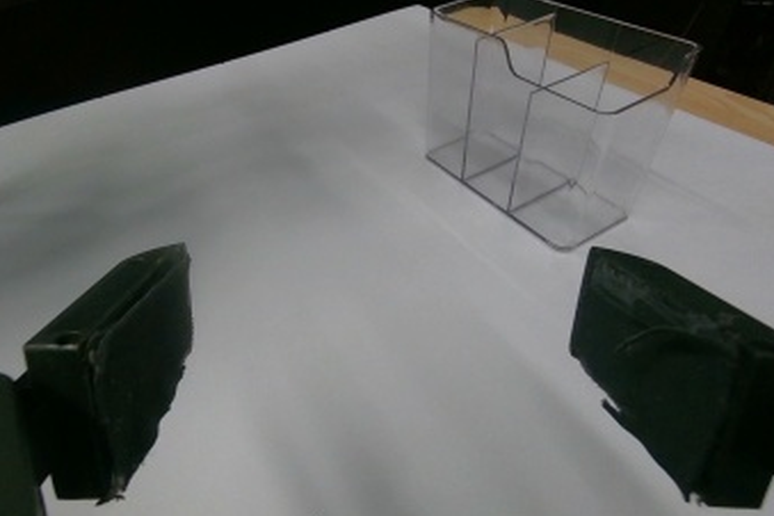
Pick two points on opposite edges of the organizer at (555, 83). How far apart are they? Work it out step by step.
Actual size: about 13.0 cm
Edges: (431, 88), (654, 154)
Apparent size = sqrt((654 - 431)^2 + (154 - 88)^2) = 233 px
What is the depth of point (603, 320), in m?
0.085
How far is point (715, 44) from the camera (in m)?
1.300
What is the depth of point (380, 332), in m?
0.250
